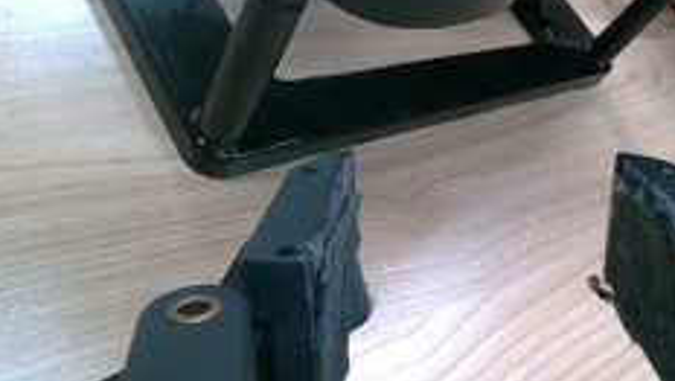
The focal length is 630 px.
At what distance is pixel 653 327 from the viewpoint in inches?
3.46

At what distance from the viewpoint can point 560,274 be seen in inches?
10.55

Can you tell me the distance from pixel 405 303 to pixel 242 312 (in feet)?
0.532

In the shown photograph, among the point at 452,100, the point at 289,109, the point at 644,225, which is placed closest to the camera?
the point at 644,225

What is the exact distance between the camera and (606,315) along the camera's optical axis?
0.870 ft

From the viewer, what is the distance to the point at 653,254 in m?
0.087

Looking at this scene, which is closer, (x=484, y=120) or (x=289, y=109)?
(x=289, y=109)

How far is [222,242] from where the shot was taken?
0.704ft

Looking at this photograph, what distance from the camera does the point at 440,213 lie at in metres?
0.259

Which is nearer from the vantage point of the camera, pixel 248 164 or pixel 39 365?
pixel 39 365

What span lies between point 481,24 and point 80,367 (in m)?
0.267

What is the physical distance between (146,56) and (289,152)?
0.060 m

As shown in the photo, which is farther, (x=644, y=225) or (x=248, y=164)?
(x=248, y=164)

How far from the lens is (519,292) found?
0.829 feet

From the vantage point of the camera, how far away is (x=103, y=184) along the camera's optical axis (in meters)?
0.210

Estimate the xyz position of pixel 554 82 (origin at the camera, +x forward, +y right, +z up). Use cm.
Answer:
(32.9, 11.7, 5.8)

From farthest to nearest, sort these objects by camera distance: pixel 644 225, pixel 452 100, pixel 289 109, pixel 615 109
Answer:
pixel 615 109
pixel 452 100
pixel 289 109
pixel 644 225

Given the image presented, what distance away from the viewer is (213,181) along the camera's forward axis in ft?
0.743

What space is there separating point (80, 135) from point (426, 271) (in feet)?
0.424

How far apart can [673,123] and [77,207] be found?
0.349m

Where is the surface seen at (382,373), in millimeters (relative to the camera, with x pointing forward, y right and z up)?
(210, 16, -61)

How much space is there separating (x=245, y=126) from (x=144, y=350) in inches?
6.04

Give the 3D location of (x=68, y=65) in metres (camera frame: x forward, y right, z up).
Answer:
(0.230, -0.091, 0.043)
